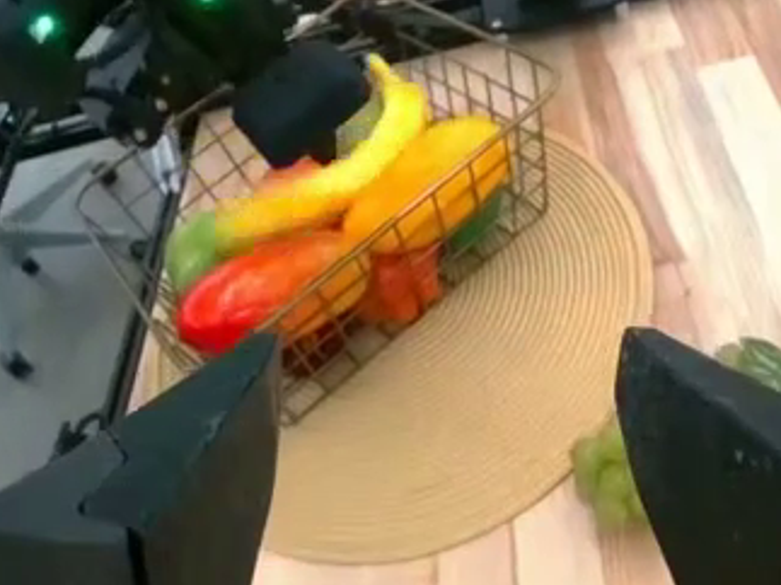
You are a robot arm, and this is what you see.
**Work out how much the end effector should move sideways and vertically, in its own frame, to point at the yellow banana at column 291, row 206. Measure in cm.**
It's 7 cm left and 11 cm down.

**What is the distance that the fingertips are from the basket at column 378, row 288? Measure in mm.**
Distance is 393 mm.

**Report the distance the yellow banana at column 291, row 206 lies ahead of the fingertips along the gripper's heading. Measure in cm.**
The yellow banana at column 291, row 206: 38 cm.

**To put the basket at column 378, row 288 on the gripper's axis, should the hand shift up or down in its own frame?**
It's down in the gripper's frame.

